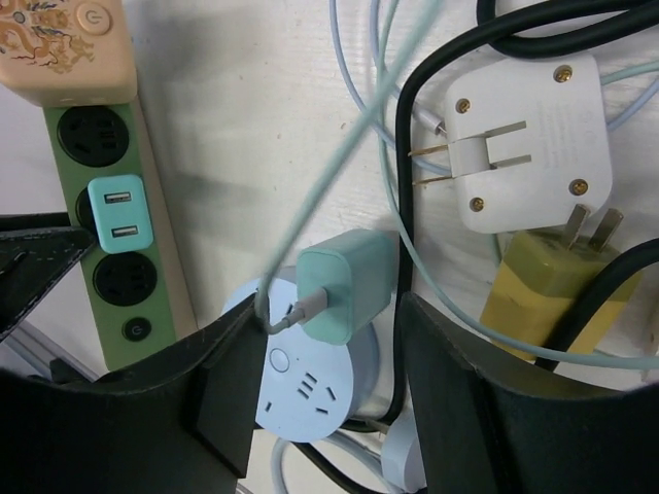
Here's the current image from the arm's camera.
Question: If the picture were gradually cropped from its right side, which of the teal USB plug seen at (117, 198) or the teal adapter seen at (353, 265) would survive longer? Format: JSON
Answer: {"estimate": "the teal USB plug"}

Question: Suppose two grippers wait at opposite side edges of the image. Which one, left or right, has the longer reach to the teal USB plug? Format: JSON
Answer: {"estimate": "right"}

Question: If someone at the camera is told to take the leftmost of the two, which do they pick, the beige adapter seen at (65, 48) or the teal adapter seen at (353, 265)? Format: JSON
Answer: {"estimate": "the beige adapter"}

Question: Rotating the picture 90 degrees counterclockwise, which would sit farther right, the beige adapter seen at (65, 48) or the teal USB plug? Format: JSON
Answer: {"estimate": "the teal USB plug"}

